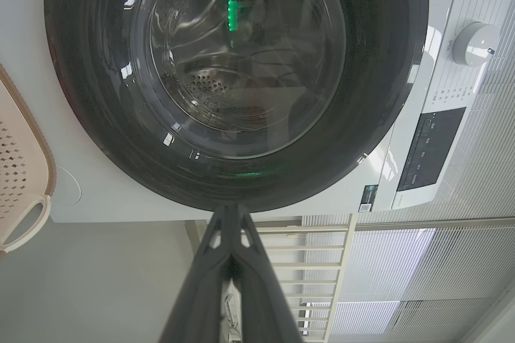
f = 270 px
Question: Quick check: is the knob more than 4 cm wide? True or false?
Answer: true

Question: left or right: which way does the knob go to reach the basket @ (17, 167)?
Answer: left

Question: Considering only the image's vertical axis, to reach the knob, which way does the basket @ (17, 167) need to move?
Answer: up

